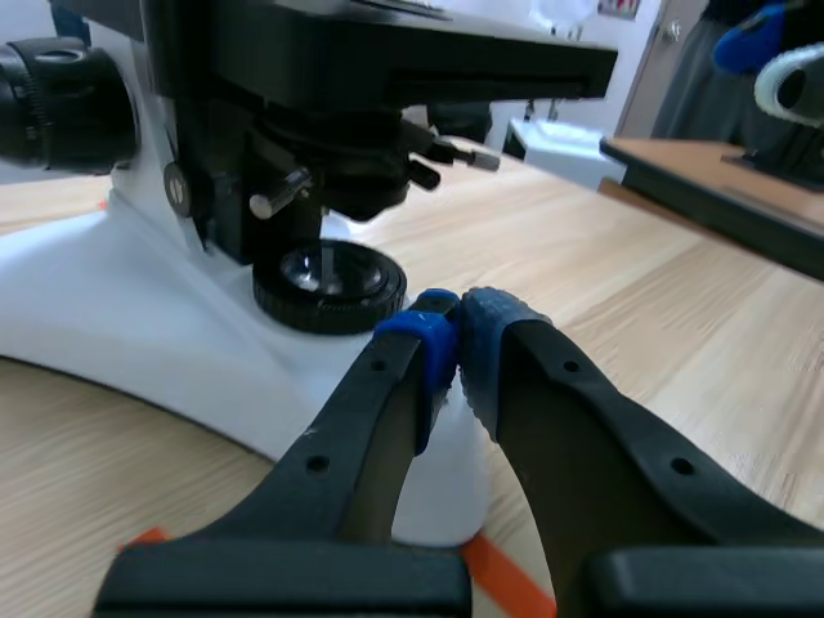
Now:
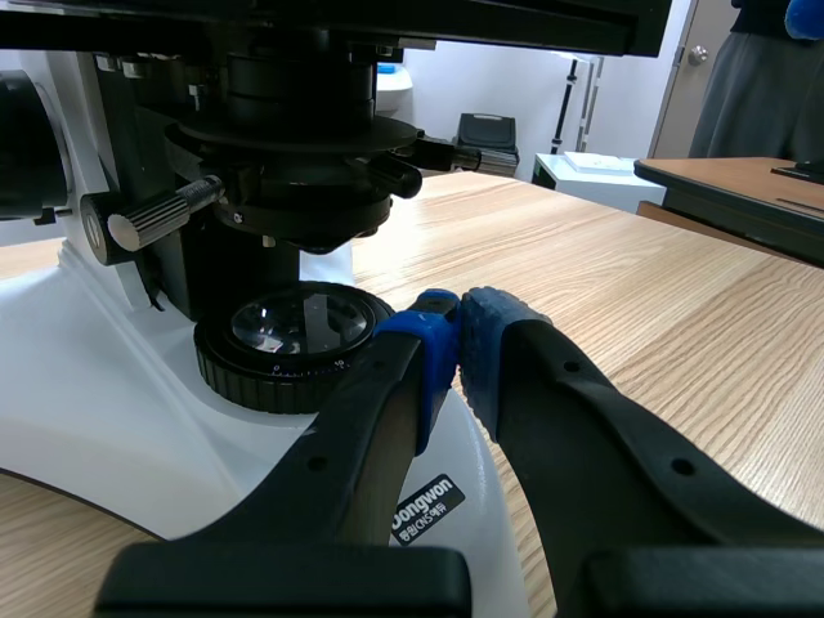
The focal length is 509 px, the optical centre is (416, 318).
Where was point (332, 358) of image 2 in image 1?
[359, 298]
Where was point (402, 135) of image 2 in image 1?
[422, 140]
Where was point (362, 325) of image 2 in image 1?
[377, 277]
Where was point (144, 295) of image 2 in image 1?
[199, 241]
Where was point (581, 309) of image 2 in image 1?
[539, 274]
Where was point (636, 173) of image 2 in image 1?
[601, 150]
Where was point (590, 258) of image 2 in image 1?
[551, 229]
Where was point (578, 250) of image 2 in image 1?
[542, 221]
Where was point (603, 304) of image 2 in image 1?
[559, 271]
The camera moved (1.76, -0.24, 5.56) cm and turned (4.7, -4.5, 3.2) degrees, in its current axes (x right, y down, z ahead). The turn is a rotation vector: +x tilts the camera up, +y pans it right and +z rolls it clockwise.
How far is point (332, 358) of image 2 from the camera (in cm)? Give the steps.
Same point in image 1: (359, 298)
Lens distortion: small
With the camera's turn undone = (359, 298) rotated by (-4.7, 4.5, -3.2) degrees = (399, 342)
Parallax in x = 399 - 332 = 67 px
Pixels from centre = 399 - 416 = -17 px
Depth = (focal length · move right - pixels from centre · move ahead) / parallax = (509 · 1.76 - (-17) · 5.56) / 67 = (895.84 - (-94.52)) / 67 = 990.36 / 67 = 14.8 cm
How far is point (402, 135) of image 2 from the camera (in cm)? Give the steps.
Same point in image 1: (422, 140)
Lens distortion: small
With the camera's turn undone = (422, 140) rotated by (-4.7, 4.5, -3.2) degrees = (453, 184)
Parallax in x = 453 - 402 = 51 px
Pixels from centre = 453 - 416 = 37 px
Depth = (focal length · move right - pixels from centre · move ahead) / parallax = (509 · 1.76 - 37 · 5.56) / 51 = (895.84 - 205.72) / 51 = 690.12 / 51 = 13.5 cm
